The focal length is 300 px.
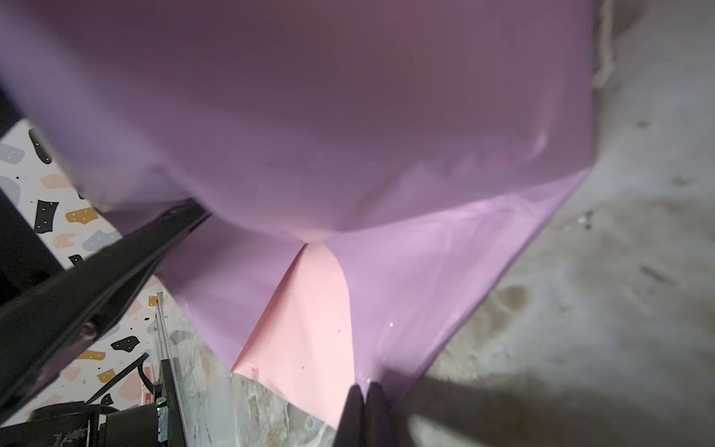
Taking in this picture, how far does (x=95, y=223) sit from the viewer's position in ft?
1.826

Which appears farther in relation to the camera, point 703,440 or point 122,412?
point 122,412

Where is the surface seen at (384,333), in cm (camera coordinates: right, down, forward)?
(0.9, 3.3, 9.4)

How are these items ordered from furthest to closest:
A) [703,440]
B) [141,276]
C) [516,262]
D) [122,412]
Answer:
[122,412] > [141,276] > [516,262] > [703,440]

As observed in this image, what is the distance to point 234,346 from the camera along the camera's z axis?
0.147m

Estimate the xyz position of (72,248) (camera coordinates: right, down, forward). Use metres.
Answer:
(-0.504, 0.041, 0.545)

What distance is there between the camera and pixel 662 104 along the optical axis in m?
0.048

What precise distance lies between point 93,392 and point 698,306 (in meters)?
0.849

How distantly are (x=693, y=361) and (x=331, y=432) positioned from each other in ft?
0.360

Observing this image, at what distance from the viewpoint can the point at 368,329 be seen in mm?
100

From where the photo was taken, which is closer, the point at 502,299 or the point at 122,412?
the point at 502,299

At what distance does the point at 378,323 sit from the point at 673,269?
7.1 cm

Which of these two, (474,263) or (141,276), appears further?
(141,276)

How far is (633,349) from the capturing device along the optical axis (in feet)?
0.160

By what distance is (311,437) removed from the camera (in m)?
0.127

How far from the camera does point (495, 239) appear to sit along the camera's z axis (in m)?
0.068

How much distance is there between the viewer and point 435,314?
79 millimetres

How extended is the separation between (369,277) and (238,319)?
0.261 feet

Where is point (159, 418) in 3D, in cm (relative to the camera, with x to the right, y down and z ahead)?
(-23.6, 21.8, 36.1)

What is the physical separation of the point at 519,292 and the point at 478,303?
1.0 cm

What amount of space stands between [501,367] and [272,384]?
0.404 ft

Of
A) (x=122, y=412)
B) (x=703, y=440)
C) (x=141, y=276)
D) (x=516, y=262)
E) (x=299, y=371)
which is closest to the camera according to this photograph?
(x=703, y=440)

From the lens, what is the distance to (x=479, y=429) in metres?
0.069
